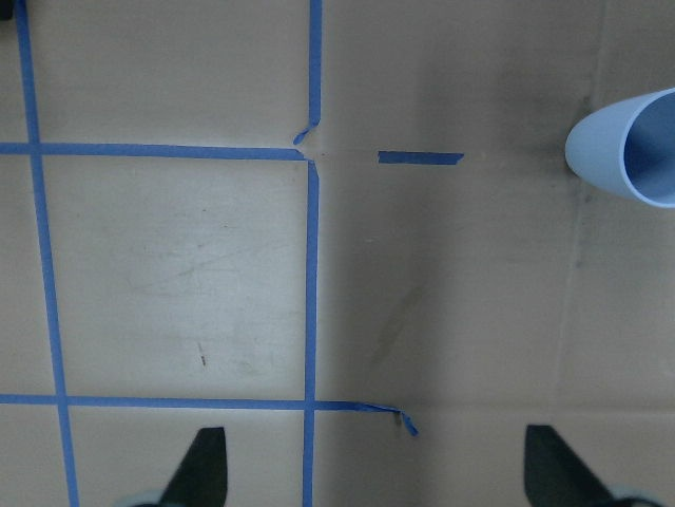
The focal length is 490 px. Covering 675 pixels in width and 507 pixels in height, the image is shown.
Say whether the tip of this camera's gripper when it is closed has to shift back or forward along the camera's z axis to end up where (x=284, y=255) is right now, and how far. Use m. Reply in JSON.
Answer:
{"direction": "forward", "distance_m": 0.282}

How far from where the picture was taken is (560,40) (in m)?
0.405

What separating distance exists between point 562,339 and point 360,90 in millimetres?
298

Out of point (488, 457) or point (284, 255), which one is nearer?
point (284, 255)

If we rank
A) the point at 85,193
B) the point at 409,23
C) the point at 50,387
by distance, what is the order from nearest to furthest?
the point at 409,23, the point at 85,193, the point at 50,387

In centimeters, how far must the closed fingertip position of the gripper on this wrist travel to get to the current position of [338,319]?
29.7

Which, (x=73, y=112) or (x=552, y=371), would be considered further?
(x=552, y=371)

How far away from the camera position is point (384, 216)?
1.431ft

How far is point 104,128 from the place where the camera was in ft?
1.367

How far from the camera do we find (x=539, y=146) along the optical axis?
0.424 meters

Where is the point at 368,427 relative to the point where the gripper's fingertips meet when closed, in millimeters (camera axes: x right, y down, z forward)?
(14, 114, 322)

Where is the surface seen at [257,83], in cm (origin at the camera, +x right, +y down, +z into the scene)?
(-7.1, -14.2, 41.0)

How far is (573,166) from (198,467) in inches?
15.54

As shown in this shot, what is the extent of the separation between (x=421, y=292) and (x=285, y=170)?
0.544 feet

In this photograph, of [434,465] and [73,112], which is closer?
[73,112]

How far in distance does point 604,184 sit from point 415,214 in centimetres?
15.1

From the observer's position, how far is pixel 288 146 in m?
0.422

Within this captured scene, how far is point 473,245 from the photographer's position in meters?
0.443

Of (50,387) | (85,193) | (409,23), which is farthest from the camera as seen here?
(50,387)

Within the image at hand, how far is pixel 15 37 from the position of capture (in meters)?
0.399

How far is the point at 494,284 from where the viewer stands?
451mm

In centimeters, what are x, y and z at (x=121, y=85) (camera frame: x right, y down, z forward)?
(-18.5, -14.1, 40.9)

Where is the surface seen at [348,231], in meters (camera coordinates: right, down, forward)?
(0.006, -0.019, 0.439)

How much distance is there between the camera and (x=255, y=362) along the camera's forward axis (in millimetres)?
466

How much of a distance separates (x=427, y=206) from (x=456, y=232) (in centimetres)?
3.6

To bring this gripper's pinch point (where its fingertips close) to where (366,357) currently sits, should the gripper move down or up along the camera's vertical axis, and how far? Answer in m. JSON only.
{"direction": "down", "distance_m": 0.042}

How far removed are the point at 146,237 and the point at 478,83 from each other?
31.9 centimetres
